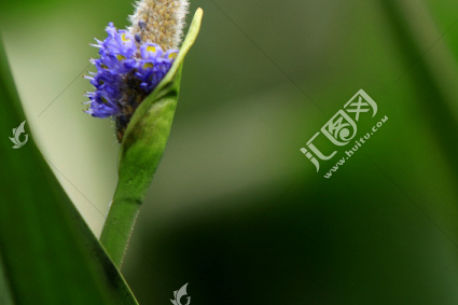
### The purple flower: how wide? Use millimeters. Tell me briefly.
The width of the purple flower is 29 millimetres.

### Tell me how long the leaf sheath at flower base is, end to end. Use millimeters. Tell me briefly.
End to end, the leaf sheath at flower base spans about 77 millimetres.

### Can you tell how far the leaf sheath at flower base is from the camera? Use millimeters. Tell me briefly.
The camera is separated from the leaf sheath at flower base by 233 millimetres.

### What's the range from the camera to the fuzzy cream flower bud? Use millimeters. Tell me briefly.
The fuzzy cream flower bud sits 265 millimetres from the camera.

